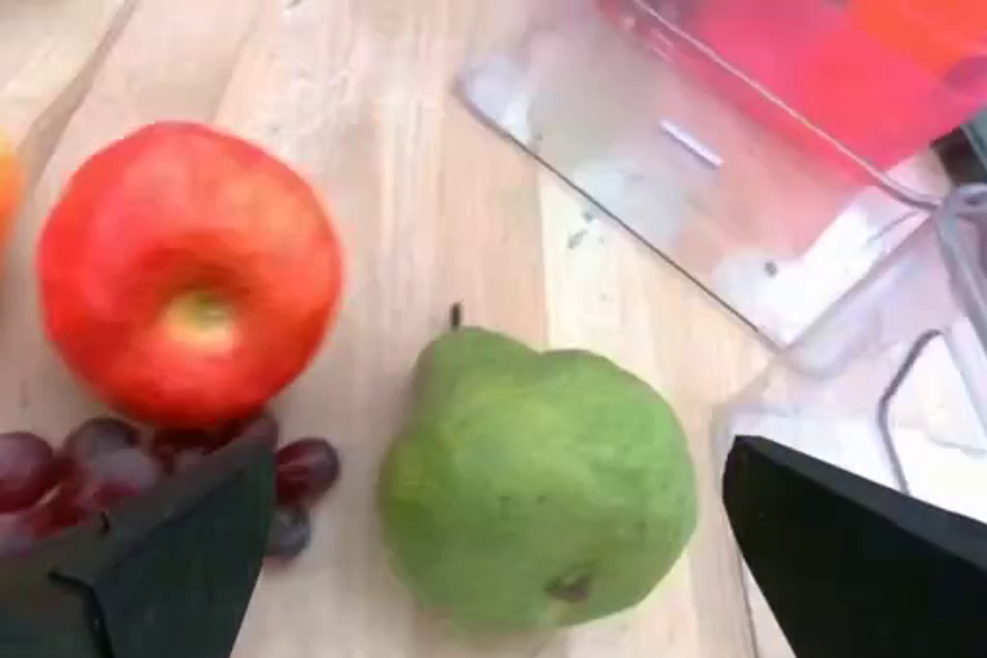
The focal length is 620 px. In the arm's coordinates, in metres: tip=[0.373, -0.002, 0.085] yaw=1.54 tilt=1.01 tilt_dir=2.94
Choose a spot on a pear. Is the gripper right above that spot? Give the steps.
Pear: pixel (537, 480)
Where the gripper would land: (450, 515)
Offset right in the picture ~ 0.016 m
Offset up in the picture ~ 0.005 m
Picture right, in the arm's axes = (cos(yaw), sin(yaw)) = (cos(1.54), sin(1.54)) = (0.031, 1.000)
Picture up, in the arm's axes = (-sin(yaw), cos(yaw)) = (-1.000, 0.031)
Move = offset right * picture right + offset up * picture up = 0.016 * (0.031, 1.000) + 0.005 * (-1.000, 0.031) = (-0.005, 0.016) m
Target = tip + move = (0.373, -0.002) + (-0.005, 0.016) = (0.368, 0.014) m
Length of the move = sqrt((-0.005)**2 + 0.016**2) = 0.017 m
Lined up (within 0.02 m)? 0.017 < 0.02, so yes
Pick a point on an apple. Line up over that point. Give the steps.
Apple: pixel (188, 271)
Where the gripper would land: (450, 515)
Offset right in the picture ~ -0.063 m
Offset up in the picture ~ 0.046 m
Picture right, in the arm's axes = (cos(yaw), sin(yaw)) = (cos(1.54), sin(1.54)) = (0.031, 1.000)
Picture up, in the arm's axes = (-sin(yaw), cos(yaw)) = (-1.000, 0.031)
Move = offset right * picture right + offset up * picture up = -0.063 * (0.031, 1.000) + 0.046 * (-1.000, 0.031) = (-0.048, -0.062) m
Target = tip + move = (0.373, -0.002) + (-0.048, -0.062) = (0.325, -0.064) m
Length of the move = sqrt((-0.048)**2 + (-0.062)**2) = 0.078 m
Lined up already (within 0.02 m)? 0.078 >= 0.02, so no
